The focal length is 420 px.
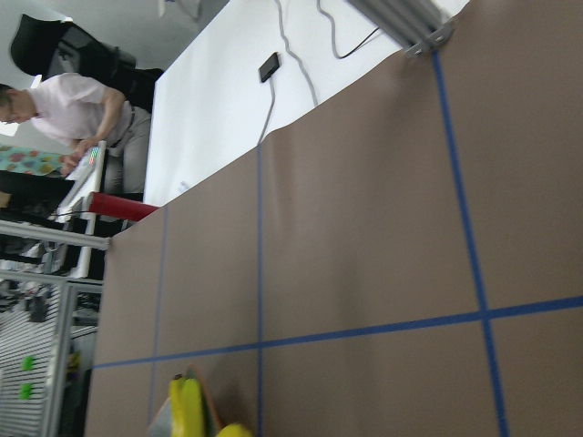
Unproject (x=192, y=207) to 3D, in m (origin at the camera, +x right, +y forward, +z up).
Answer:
(-0.239, 1.012, 0.024)

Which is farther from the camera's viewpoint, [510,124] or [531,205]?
[510,124]

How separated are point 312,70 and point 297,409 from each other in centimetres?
68.0

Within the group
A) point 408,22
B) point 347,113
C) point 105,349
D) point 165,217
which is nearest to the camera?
point 408,22

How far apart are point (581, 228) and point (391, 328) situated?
252 millimetres

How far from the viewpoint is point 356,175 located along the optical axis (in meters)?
0.66

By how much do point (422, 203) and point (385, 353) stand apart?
0.21 m

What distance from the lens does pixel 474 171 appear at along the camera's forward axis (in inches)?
20.46

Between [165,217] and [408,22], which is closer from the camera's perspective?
[408,22]

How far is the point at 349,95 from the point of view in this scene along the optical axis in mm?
705

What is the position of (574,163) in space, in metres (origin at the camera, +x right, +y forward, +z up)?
(0.296, 0.438, 0.056)

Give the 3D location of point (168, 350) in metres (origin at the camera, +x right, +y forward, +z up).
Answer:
(-0.281, 0.955, -0.303)

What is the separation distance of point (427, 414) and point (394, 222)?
0.25 m

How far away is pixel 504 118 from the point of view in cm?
50.3

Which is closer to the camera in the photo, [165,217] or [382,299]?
[382,299]

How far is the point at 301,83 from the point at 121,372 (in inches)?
34.02

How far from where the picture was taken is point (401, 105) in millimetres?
616

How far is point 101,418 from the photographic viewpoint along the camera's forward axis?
3.725ft

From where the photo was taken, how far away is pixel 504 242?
0.48m

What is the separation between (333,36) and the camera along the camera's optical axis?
890mm

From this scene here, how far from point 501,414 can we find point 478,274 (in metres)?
0.15

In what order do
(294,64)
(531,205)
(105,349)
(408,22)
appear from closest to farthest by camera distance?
(531,205) → (408,22) → (294,64) → (105,349)

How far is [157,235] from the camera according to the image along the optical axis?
1.12 meters
